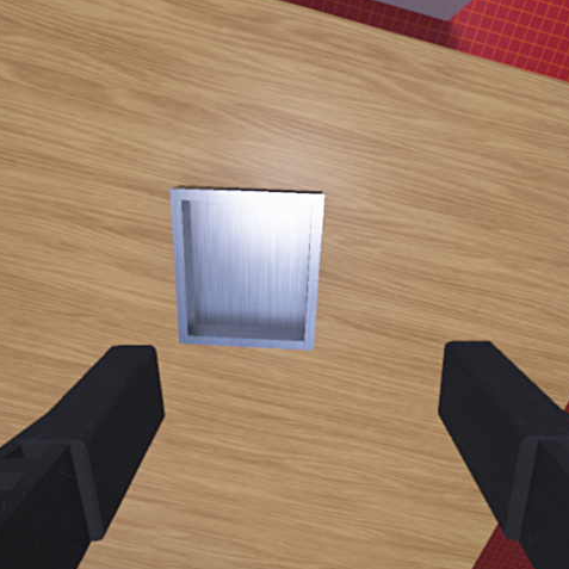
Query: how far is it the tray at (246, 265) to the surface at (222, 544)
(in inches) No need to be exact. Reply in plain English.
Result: distance from the tray at (246, 265) to the surface at (222, 544) is roughly 13 inches
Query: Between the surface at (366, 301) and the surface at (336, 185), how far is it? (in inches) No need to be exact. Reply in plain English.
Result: Measured in 3D, the distance from the surface at (336, 185) to the surface at (366, 301) is 4 inches.
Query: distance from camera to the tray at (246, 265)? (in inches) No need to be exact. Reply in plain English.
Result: The tray at (246, 265) sits 13 inches from the camera.
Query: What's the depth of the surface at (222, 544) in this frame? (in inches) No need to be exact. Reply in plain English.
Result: The picture puts the surface at (222, 544) at a depth of 17 inches.
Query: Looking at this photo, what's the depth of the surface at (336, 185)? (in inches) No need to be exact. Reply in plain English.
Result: The surface at (336, 185) appears at a camera distance of 12 inches.
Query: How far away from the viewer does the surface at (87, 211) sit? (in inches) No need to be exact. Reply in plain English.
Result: The surface at (87, 211) is at a depth of 12 inches.
